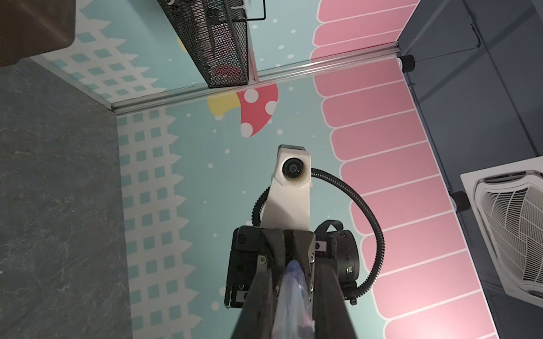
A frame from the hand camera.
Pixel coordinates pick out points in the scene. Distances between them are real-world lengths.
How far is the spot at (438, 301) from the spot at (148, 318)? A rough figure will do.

~31 inches

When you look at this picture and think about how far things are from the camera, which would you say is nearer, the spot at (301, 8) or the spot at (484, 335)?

the spot at (301, 8)

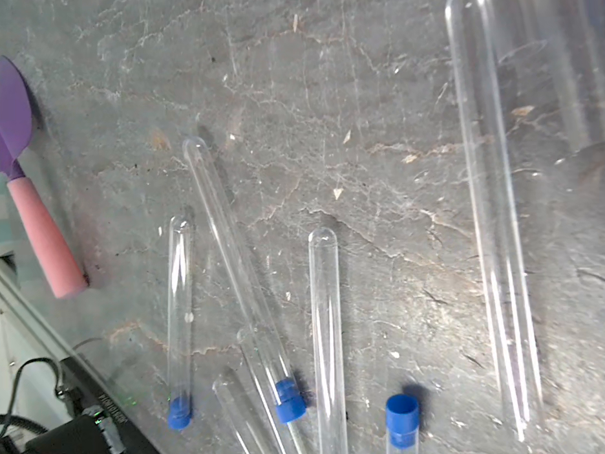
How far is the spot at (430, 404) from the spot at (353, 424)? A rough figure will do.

~2 inches

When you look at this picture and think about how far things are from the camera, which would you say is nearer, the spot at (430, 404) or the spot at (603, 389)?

the spot at (603, 389)

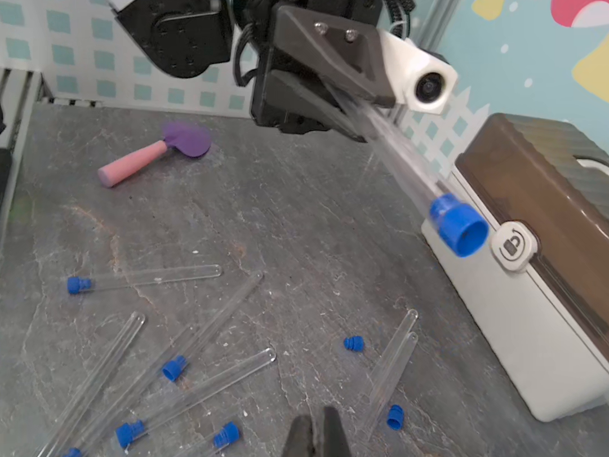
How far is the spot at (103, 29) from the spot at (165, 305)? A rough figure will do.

~19 inches

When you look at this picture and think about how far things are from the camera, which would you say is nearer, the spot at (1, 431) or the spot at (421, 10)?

the spot at (1, 431)

